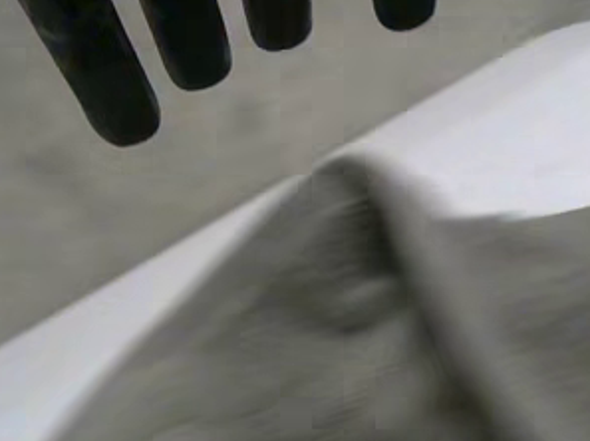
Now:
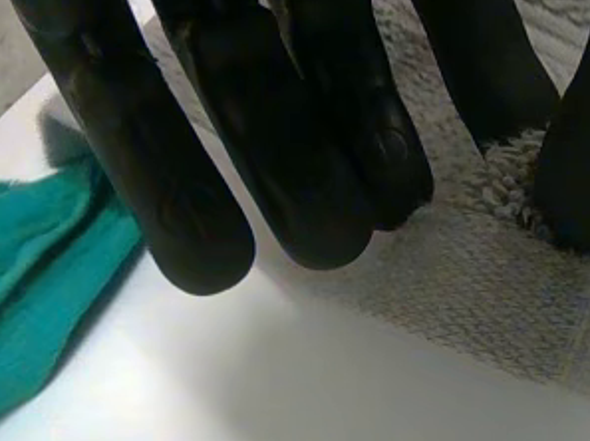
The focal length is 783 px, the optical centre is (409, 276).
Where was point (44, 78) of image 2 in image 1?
out of view
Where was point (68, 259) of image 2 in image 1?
out of view
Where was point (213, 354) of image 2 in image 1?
out of view
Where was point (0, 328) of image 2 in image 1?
out of view
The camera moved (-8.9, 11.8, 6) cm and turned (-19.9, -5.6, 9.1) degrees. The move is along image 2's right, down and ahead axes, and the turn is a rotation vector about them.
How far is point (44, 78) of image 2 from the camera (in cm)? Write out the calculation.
In image 1: out of view, so can't triangulate
Depth by eye ~ 52.5 cm
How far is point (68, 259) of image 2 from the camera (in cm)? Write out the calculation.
In image 1: out of view, so can't triangulate
Depth by eye ~ 22.3 cm
